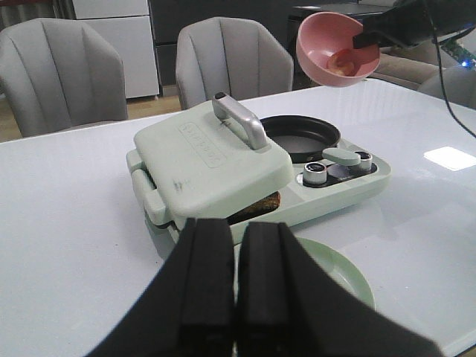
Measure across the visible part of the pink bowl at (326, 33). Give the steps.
Real size ~ 13.1 cm
Edges: (309, 16), (357, 81)
Size in the image = sqrt((357 - 309)**2 + (81 - 16)**2) = 81 px
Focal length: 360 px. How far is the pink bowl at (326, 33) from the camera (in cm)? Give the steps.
Depth = focal length * real size / size in the image = 360 * 13.1 / 81 = 58.2 cm
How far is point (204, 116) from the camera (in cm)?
58.7
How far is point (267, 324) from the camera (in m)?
0.079
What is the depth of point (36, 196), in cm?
62.7
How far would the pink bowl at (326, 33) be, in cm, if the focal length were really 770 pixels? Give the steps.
Depth = focal length * real size / size in the image = 770 * 13.1 / 81 = 124.5 cm
